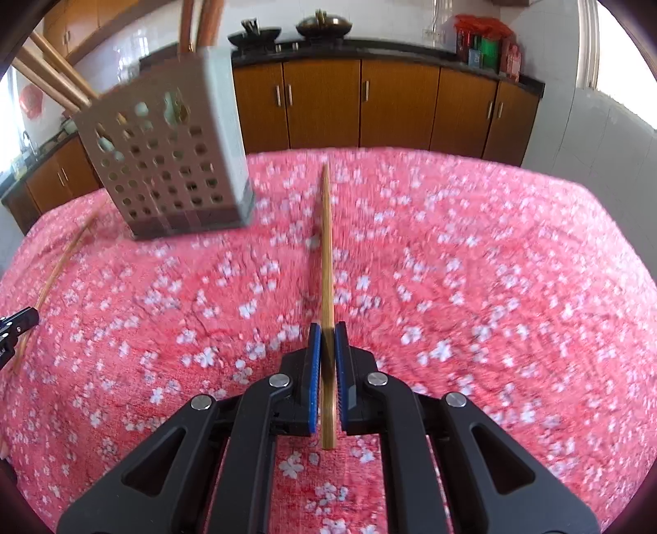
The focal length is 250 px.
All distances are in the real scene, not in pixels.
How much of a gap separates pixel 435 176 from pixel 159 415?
315 mm

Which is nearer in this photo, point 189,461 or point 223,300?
point 189,461

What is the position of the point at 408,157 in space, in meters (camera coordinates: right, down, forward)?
(0.099, -0.135, 0.280)

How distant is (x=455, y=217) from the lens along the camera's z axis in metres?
0.20

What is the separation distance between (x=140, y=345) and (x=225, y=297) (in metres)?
0.07

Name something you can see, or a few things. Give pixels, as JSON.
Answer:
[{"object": "counter", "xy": [410, 53]}]

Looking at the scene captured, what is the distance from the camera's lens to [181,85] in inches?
3.99

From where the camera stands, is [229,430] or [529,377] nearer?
[229,430]

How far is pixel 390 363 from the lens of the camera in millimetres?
120

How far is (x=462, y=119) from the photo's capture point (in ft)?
3.54

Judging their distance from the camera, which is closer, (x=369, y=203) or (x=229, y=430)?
(x=229, y=430)

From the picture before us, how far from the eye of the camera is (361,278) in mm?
157

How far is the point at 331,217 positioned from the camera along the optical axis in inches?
7.78

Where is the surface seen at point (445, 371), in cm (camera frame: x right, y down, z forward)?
(6.1, 5.4, 11.4)

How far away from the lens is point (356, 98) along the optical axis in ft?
3.40

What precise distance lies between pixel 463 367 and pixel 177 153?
8.64 inches

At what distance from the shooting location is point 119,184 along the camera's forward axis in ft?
0.48

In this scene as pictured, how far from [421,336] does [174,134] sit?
196 millimetres
